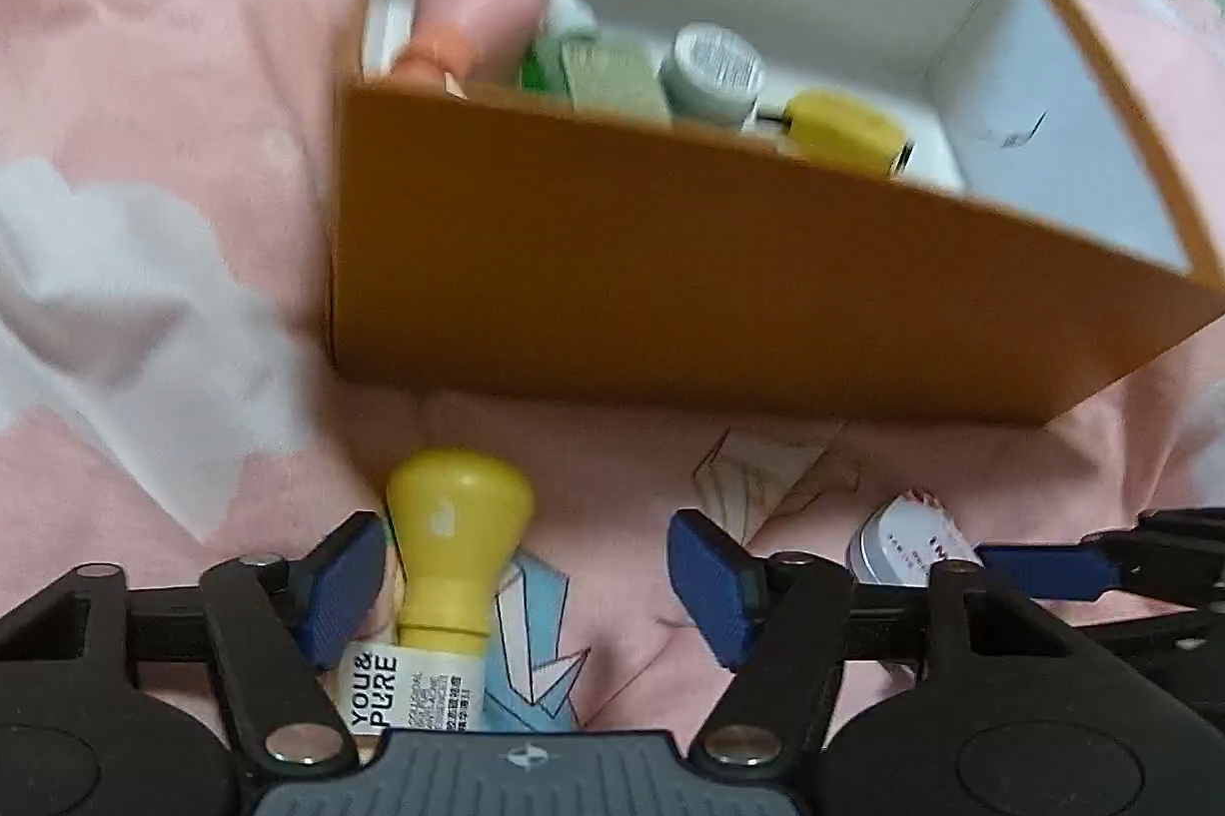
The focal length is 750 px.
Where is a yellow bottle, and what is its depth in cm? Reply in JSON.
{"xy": [459, 509], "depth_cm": 17.8}
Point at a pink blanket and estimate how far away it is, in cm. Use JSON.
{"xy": [25, 49], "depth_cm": 16.6}
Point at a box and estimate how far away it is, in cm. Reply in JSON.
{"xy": [520, 243], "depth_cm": 15.7}
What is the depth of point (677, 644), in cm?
20.2
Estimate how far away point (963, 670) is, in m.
0.065
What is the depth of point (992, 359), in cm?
20.9
